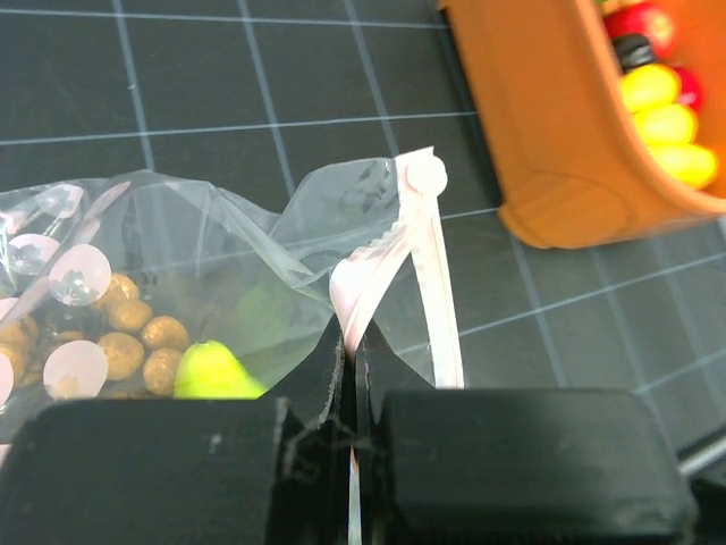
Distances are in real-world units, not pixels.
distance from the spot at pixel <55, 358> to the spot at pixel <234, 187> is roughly 7 inches
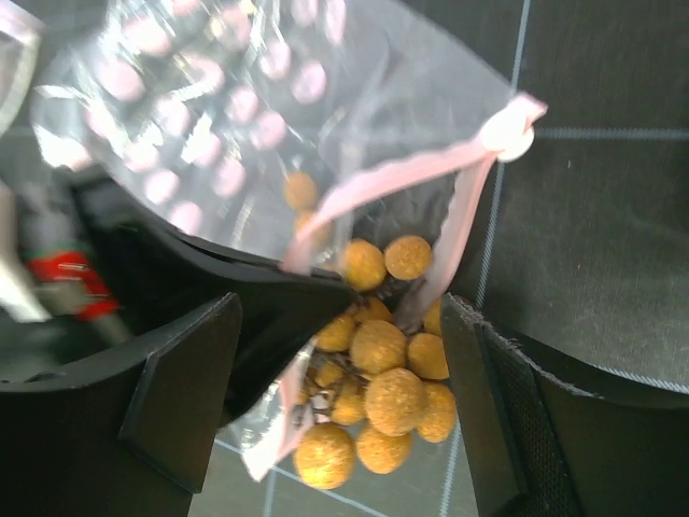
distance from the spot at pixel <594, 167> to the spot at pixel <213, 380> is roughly 7 inches
